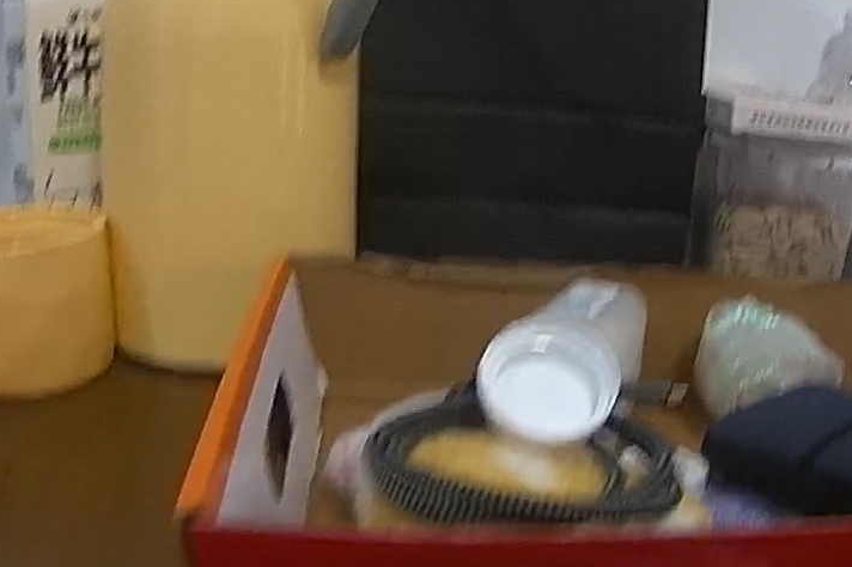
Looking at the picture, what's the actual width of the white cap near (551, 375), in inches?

1.7

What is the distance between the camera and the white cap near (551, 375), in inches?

10.6

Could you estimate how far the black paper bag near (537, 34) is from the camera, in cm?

53.6

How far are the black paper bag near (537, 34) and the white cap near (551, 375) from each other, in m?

0.343

